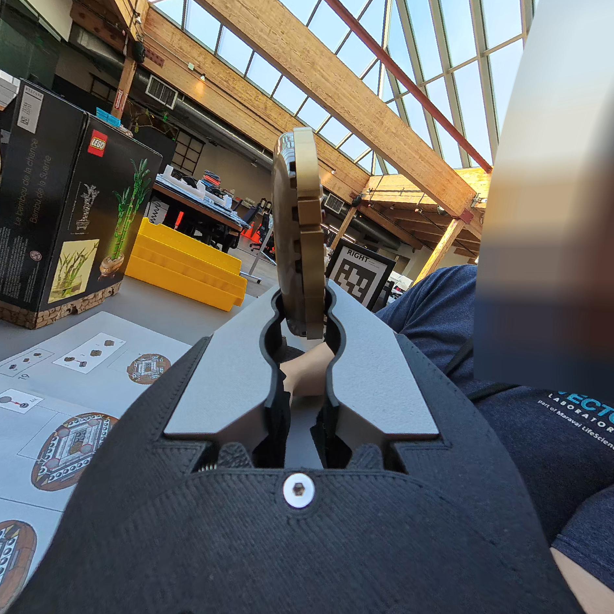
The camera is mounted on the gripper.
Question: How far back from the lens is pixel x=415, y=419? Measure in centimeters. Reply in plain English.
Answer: From where the picture was taken, pixel x=415, y=419 is about 6.7 centimeters away.

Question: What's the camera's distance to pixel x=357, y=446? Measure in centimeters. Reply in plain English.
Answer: The z-distance from the camera to pixel x=357, y=446 is 7.0 centimeters.

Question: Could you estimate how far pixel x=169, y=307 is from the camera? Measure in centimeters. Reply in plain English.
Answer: Measured from the camera, pixel x=169, y=307 is 55.0 centimeters away.

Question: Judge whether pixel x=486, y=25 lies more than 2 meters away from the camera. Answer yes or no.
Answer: yes

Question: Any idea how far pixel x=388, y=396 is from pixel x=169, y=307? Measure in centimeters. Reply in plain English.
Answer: Pixel x=388, y=396 and pixel x=169, y=307 are 57.0 centimeters apart.

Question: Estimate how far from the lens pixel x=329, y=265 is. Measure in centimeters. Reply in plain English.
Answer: The depth of pixel x=329, y=265 is 111.1 centimeters.

